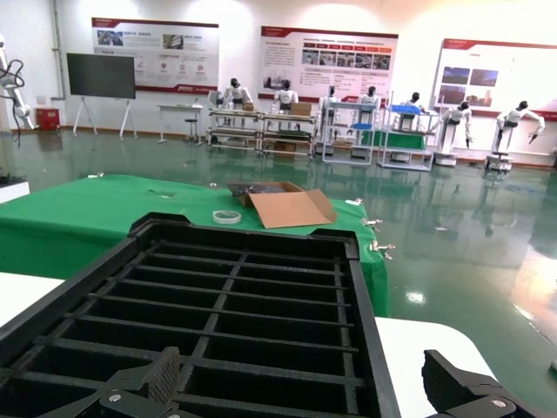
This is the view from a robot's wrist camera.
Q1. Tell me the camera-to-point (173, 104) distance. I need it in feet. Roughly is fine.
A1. 21 feet.

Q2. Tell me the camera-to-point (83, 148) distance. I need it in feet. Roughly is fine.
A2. 18 feet.

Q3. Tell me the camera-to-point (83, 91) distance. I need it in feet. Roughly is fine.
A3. 21 feet.

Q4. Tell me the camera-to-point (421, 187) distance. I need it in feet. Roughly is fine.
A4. 16 feet.

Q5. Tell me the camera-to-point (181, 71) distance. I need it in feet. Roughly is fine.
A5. 21 feet.

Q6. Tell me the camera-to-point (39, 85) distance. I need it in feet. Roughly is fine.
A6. 20 feet.

